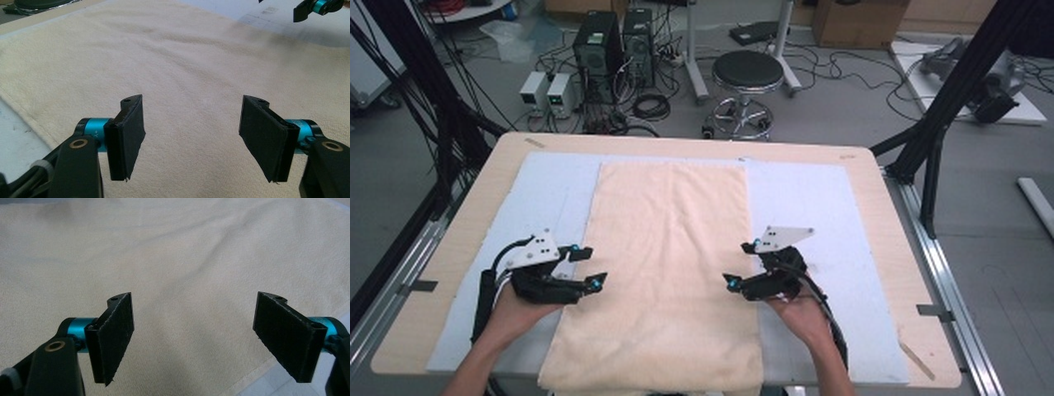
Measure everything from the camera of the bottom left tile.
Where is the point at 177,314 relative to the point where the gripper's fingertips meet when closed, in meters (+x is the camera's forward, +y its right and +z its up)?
(0.051, -0.006, -0.009)

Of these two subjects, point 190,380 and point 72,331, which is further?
point 190,380

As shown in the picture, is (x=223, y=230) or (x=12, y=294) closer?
(x=12, y=294)

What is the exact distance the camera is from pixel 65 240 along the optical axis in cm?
23.2

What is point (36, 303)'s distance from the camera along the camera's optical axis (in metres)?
0.174

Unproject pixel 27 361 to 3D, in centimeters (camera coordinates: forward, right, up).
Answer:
(6.1, -5.0, -2.2)

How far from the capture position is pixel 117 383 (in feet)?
0.427

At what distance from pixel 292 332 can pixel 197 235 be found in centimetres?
18.5

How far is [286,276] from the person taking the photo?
7.37 inches

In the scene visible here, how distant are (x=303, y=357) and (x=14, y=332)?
0.686ft

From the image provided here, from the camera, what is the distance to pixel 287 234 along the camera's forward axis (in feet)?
0.756

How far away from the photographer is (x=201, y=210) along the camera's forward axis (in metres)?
0.268

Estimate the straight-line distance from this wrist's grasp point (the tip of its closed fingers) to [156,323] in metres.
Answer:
0.055

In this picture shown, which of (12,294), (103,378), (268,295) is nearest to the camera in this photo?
(103,378)

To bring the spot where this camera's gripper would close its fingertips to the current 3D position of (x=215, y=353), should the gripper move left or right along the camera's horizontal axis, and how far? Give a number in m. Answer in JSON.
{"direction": "right", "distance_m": 0.023}

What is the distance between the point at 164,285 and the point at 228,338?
80 mm

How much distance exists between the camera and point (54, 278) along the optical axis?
0.193 m

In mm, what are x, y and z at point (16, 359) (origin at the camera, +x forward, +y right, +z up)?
(140, -124, -50)

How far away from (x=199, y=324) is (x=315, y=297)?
116 millimetres

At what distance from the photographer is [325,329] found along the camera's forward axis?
2.48 inches

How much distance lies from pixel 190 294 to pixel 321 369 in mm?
118

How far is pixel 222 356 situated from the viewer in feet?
0.459

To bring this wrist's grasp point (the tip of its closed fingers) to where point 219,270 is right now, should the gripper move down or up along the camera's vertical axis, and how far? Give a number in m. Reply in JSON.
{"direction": "up", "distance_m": 0.034}

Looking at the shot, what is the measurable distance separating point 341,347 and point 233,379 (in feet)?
0.265

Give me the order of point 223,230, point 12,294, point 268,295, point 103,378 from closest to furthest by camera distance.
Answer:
point 103,378, point 268,295, point 12,294, point 223,230

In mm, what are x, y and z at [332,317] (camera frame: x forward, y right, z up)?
(78, 69, -9)

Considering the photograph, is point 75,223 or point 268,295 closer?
point 268,295
